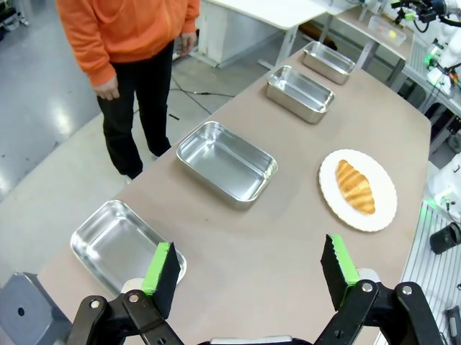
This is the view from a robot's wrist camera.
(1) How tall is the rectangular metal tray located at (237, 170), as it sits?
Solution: It stands 0.050 metres high.
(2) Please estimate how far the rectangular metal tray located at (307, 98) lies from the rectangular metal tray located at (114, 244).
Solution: Around 0.640 metres, point to point.
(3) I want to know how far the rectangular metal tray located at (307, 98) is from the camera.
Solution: Depth: 0.733 metres.
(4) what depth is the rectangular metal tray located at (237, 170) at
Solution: About 0.557 metres from the camera.
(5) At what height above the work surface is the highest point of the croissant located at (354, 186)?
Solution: Its top is 0.047 metres up.
